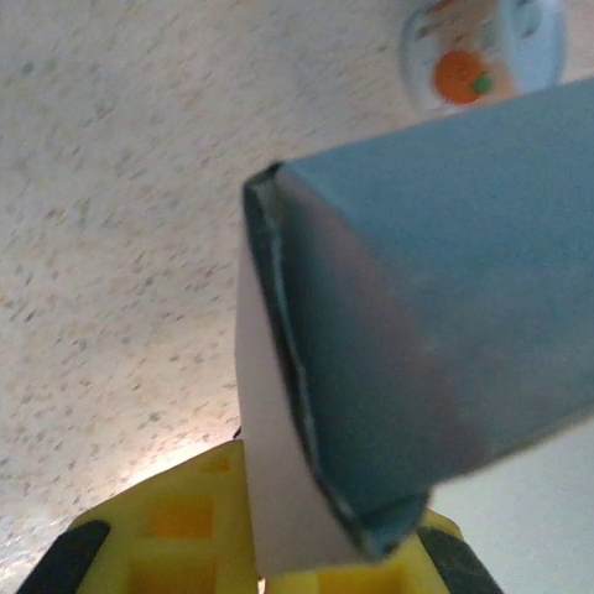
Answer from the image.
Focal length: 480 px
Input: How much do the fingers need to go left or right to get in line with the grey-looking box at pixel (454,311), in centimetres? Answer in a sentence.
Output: Lining my fingers up with the grey-looking box at pixel (454,311) takes a sideways move of 1.7 cm right.
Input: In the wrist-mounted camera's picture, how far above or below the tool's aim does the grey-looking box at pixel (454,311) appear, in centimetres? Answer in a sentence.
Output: Aligning the fingers with the grey-looking box at pixel (454,311), as seen in the wrist camera, takes a vertical move of 5.2 cm up.
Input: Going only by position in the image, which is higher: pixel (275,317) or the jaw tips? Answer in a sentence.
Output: In the image, pixel (275,317) appears higher than the jaw tips.
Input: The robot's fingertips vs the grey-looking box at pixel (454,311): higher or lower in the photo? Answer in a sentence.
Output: The robot's fingertips are lower in the photo.
